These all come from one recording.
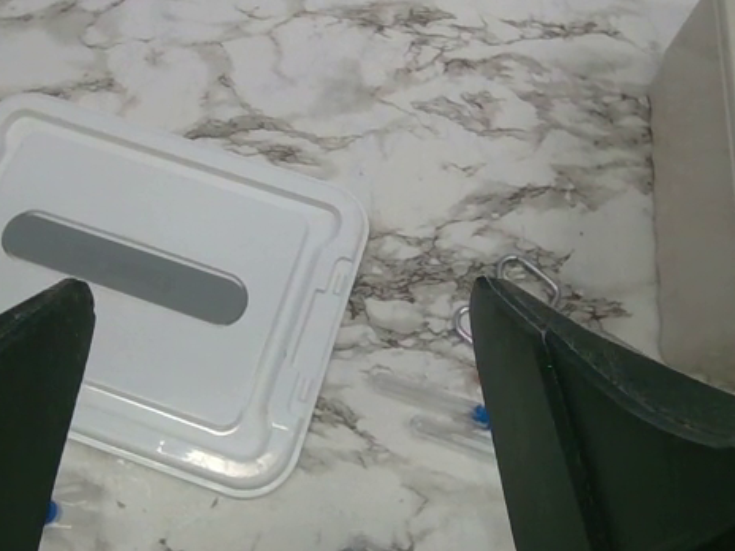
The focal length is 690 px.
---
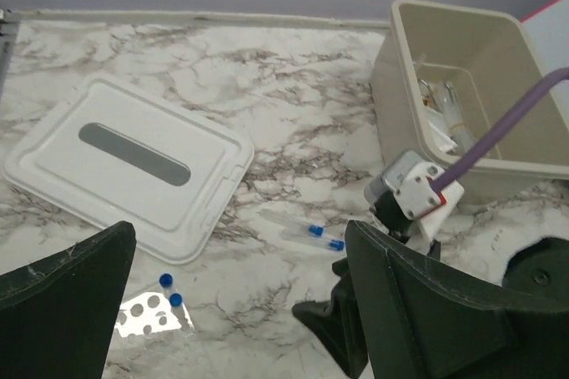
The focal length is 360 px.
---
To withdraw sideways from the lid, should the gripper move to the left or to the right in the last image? right
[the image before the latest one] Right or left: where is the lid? left
